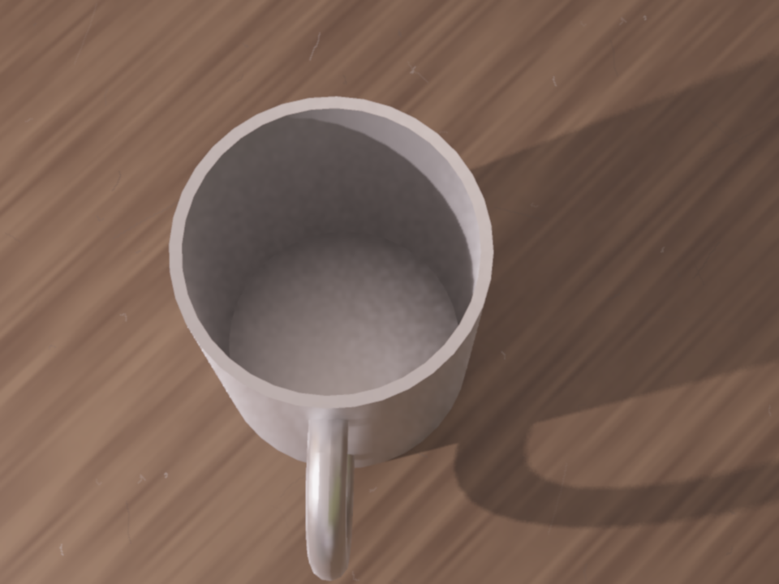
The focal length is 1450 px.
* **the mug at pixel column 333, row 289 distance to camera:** 45.2 centimeters
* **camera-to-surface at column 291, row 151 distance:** 37.9 centimeters
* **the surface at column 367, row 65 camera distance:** 47.5 centimeters
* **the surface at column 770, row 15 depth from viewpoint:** 48.0 centimeters
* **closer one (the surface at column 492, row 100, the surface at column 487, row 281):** the surface at column 487, row 281
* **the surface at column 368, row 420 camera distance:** 36.0 centimeters
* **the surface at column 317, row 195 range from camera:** 41.9 centimeters
